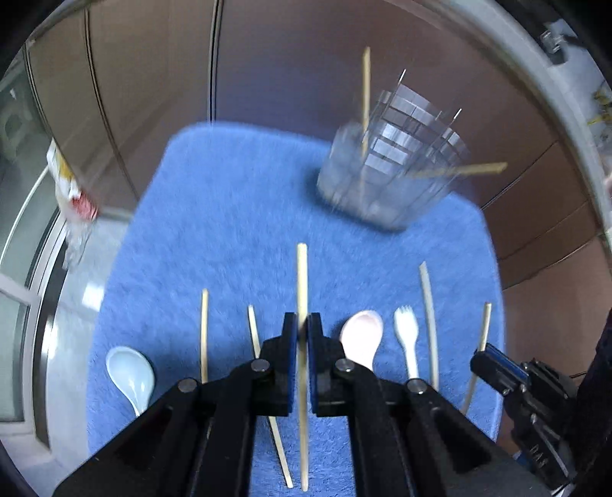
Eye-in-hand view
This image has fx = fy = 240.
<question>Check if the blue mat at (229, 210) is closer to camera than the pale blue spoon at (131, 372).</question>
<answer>no</answer>
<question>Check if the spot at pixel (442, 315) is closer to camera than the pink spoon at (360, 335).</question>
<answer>no</answer>
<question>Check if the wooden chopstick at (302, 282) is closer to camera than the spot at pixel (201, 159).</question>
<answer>yes</answer>
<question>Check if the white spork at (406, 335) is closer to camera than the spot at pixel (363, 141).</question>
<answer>no</answer>
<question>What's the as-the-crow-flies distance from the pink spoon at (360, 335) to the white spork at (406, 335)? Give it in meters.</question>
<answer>Around 0.064 m, point to point.</answer>
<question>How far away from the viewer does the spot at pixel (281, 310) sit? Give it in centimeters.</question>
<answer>22.9 cm from the camera.</answer>
